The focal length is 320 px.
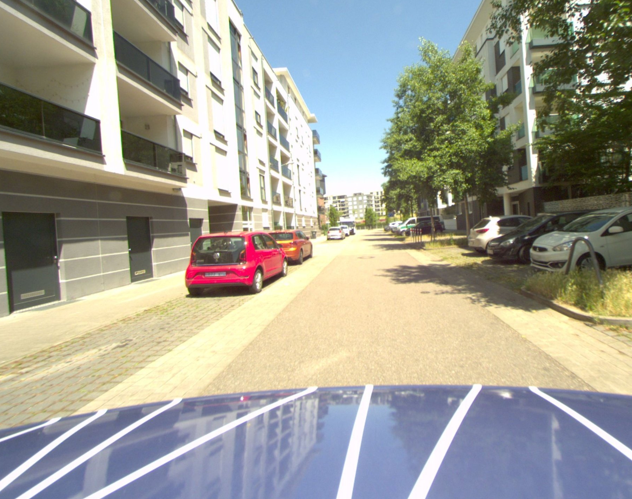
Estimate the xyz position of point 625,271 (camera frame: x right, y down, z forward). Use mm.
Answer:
(6580, 515, 5816)

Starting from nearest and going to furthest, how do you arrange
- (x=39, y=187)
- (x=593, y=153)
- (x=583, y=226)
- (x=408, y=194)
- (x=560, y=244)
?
(x=560, y=244) → (x=583, y=226) → (x=39, y=187) → (x=593, y=153) → (x=408, y=194)

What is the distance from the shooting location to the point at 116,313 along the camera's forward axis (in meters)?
7.83

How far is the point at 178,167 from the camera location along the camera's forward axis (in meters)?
14.0

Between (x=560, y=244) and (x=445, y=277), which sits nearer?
(x=560, y=244)

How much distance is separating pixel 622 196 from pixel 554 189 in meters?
5.42

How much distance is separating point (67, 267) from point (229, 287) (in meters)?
4.44

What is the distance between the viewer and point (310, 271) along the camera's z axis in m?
12.0

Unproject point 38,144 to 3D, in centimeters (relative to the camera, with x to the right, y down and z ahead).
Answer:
(-576, -227, 777)

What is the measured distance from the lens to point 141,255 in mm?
11809

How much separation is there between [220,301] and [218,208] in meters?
12.4

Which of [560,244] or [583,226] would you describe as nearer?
[560,244]

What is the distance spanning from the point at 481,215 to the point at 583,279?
2520cm

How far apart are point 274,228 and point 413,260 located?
1404 centimetres

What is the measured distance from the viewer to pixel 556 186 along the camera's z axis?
17.6 m

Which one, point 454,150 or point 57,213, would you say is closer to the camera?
point 57,213

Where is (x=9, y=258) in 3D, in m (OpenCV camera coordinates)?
(-6.28, 0.13, 7.98)

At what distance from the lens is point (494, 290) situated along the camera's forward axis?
6.87 meters

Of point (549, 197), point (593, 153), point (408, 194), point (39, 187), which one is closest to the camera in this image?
point (39, 187)

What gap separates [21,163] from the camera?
7665 millimetres

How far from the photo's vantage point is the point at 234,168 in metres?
19.0

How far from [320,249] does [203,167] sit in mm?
9562

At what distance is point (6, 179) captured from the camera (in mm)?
7773
